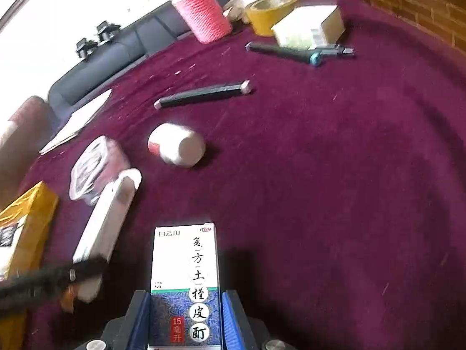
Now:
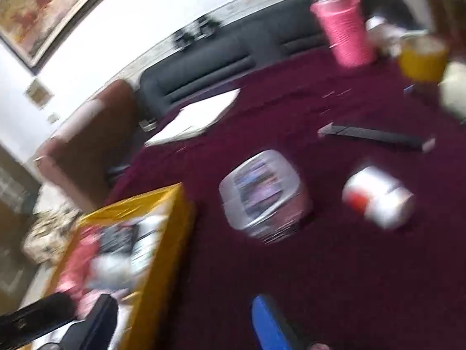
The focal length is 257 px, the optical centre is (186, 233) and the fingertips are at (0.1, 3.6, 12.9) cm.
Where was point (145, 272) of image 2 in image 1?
[12, 254]
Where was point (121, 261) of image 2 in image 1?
[3, 252]
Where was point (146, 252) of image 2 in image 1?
[16, 240]
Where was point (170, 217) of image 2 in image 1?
[33, 209]
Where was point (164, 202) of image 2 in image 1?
[33, 198]
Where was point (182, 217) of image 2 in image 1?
[45, 207]
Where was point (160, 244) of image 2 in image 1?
[25, 232]
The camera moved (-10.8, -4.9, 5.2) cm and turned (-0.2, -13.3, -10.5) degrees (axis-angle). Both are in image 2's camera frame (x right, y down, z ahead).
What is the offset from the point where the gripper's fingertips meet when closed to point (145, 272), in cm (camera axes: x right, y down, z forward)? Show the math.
Same point in image 1: (12, 254)
Lens distortion: too large to triangulate
Estimated depth ≈ 25.5 cm
Right of the camera = (x − centre x) × depth ÷ focal length = (145 − 186) × 25.5 ÷ 257 = -4.1 cm
Down from the camera = (y − centre y) × depth ÷ focal length = (272 − 233) × 25.5 ÷ 257 = 3.9 cm
Offset = (right, down, depth) − fingertips = (-4.1, 3.9, 25.5) − (0.1, 3.6, 12.9) = (-4.2, 0.3, 12.6) cm
If I closed now, would that point be between the fingertips? no
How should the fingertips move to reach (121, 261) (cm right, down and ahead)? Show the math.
Same point in image 1: (3, 252)
Lens distortion: too large to triangulate
Estimated depth ≈ 30.4 cm
Right of the camera ≈ -7.9 cm
Down from the camera ≈ 3.4 cm
Offset = (right, down, depth) − fingertips = (-7.9, 3.4, 30.4) − (0.1, 3.6, 12.9) = (-8.0, -0.2, 17.5) cm
If I closed now, would that point be between the fingertips? no
